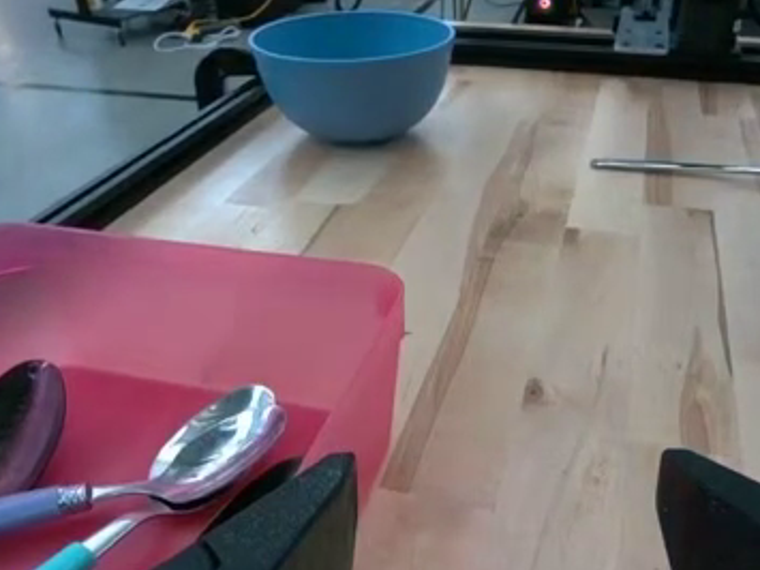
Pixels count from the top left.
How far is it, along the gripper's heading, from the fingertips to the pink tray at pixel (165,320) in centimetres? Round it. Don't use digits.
Eighteen centimetres
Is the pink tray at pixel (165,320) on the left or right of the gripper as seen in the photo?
Left
